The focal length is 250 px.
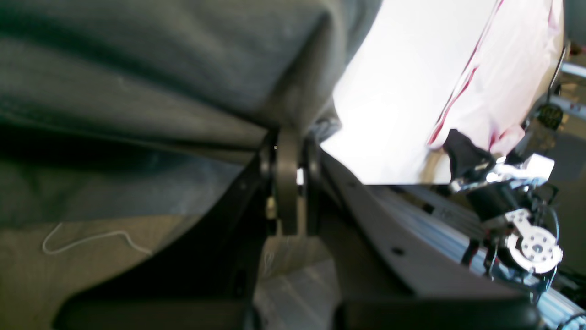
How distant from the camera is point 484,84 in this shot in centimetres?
48.2

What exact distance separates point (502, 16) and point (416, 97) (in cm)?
23.8

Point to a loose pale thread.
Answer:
[89,238]

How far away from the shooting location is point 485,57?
0.42 m

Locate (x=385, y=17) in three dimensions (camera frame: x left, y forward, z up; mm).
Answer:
(-80, 218, 129)

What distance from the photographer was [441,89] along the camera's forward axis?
0.36 m

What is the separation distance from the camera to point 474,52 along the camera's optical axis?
1.257ft

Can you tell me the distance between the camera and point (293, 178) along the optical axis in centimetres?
9.1

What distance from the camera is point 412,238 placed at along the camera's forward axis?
62mm

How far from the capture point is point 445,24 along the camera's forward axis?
0.955 feet

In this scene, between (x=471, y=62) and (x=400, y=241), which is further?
(x=471, y=62)

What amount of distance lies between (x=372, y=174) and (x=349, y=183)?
0.29 meters

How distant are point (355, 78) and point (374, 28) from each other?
4.2 centimetres

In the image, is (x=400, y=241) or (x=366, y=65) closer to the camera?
(x=400, y=241)

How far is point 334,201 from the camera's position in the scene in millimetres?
79

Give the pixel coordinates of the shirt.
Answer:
(138, 83)

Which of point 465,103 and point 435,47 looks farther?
point 465,103

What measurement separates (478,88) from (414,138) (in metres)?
0.20

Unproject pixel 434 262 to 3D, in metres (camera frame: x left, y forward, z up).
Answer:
(-0.031, 0.055, -0.022)
